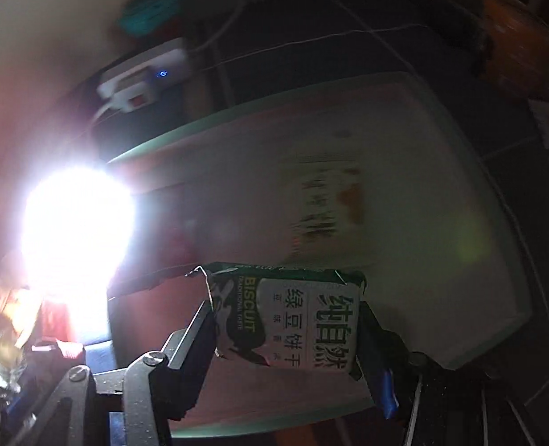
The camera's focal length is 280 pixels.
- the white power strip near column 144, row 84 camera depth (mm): 255
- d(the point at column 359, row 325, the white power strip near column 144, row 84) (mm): 306
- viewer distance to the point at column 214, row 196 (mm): 213
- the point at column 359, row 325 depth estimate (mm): 99
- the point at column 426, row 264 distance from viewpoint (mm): 165
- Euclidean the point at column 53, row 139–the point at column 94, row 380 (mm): 443
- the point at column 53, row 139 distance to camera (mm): 328
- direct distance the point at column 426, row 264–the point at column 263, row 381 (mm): 133
